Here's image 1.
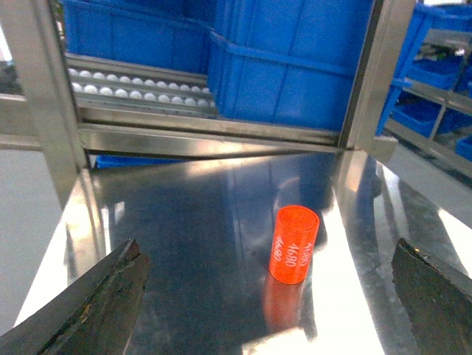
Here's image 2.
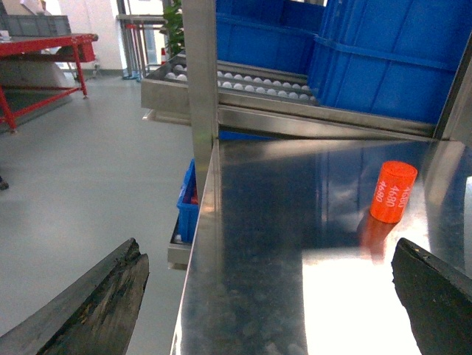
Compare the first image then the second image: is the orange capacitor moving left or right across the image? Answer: right
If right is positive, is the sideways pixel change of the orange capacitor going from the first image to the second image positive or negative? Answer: positive
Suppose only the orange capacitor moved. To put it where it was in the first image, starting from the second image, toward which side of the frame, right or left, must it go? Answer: left
